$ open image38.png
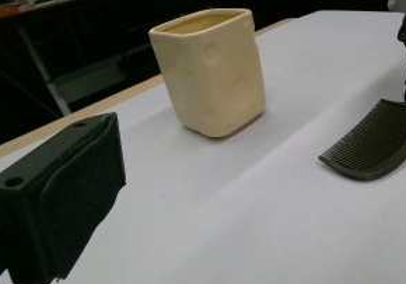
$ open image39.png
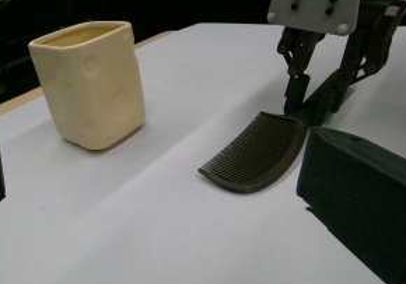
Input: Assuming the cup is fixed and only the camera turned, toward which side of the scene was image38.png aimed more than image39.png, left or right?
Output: Left.
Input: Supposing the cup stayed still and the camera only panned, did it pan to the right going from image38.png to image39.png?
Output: Yes.
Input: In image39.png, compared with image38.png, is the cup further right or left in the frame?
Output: Left.
